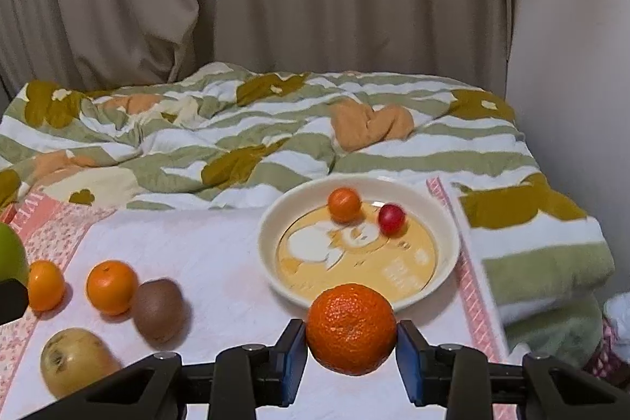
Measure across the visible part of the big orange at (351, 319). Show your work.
Actual size ≈ 3.2 cm
Endpoints: (351, 283), (351, 375)
Size in pixels = 375 − 283 = 92 px
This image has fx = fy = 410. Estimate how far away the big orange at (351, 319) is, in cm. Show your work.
Depth = focal length × actual size / size in pixels = 410 × 3.2 / 92 = 14.3 cm
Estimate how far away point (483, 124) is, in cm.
100.0
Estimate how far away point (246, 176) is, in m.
0.812
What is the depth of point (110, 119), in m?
1.006
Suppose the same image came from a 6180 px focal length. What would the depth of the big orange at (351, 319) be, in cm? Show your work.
Depth = focal length × actual size / size in pixels = 6180 × 3.2 / 92 = 215.0 cm
